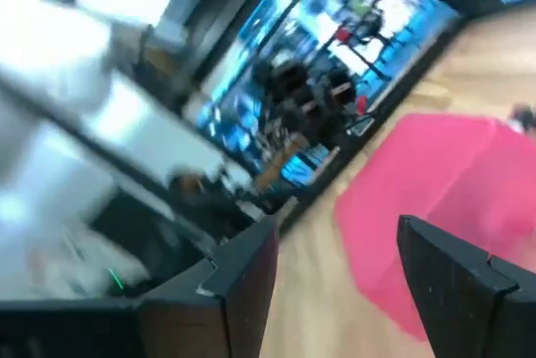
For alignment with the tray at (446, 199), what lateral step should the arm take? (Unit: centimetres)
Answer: 8.8 centimetres to the right.
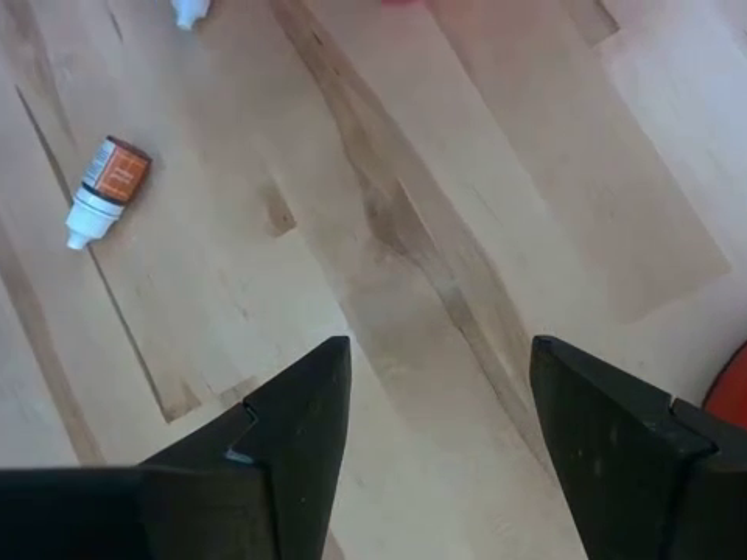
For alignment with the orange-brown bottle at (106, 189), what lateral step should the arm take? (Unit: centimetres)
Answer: 13.0 centimetres to the left.
